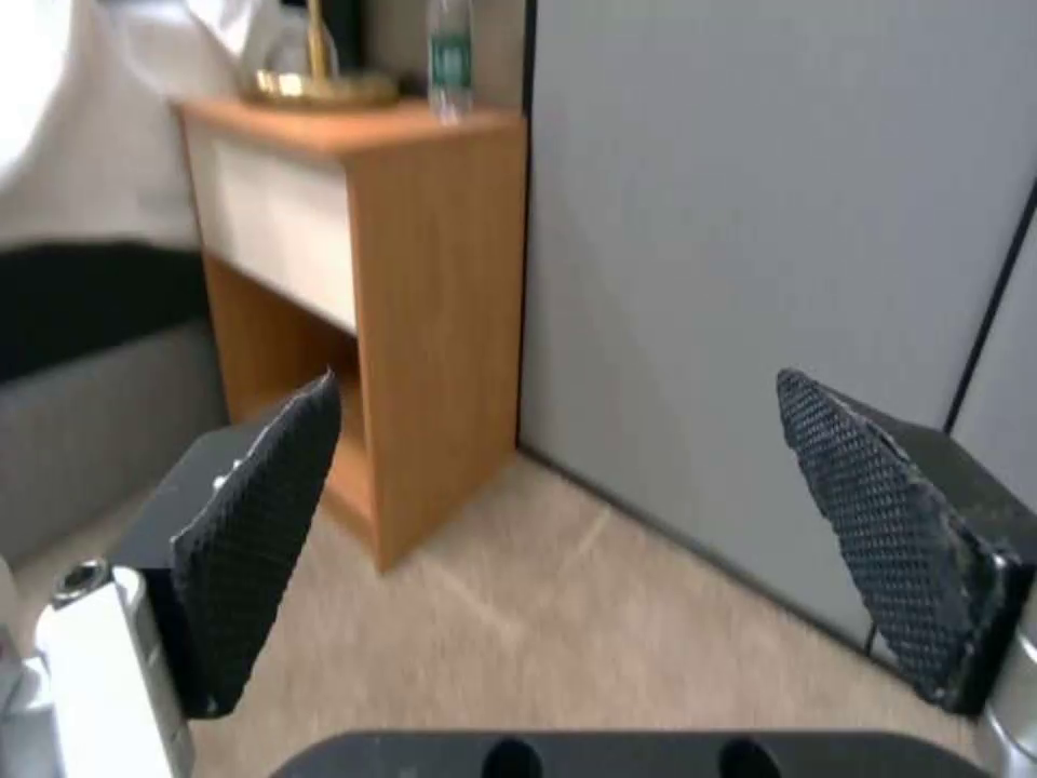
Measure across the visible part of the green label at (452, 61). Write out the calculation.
Physical size ≈ 5.0 cm
Opposite edges: (430, 61), (470, 61)
Size in the image = 470 - 430 = 40 px
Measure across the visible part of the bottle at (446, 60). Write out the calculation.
Physical size ≈ 5.3 cm
Opposite edges: (429, 60), (471, 60)
Size in the image = 471 - 429 = 42 px
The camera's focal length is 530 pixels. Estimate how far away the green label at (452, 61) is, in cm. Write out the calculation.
Depth = focal length · physical size / size in the image = 530 · 5.0 / 40 = 66.2 cm
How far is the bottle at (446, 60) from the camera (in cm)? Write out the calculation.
Depth = focal length · physical size / size in the image = 530 · 5.3 / 42 = 66.9 cm
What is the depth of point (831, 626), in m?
0.666
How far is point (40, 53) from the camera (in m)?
0.531
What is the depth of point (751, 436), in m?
0.663
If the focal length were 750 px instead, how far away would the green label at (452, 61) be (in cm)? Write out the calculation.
Depth = focal length · physical size / size in the image = 750 · 5.0 / 40 = 93.8 cm
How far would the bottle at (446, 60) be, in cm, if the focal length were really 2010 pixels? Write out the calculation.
Depth = focal length · physical size / size in the image = 2010 · 5.3 / 42 = 253.6 cm
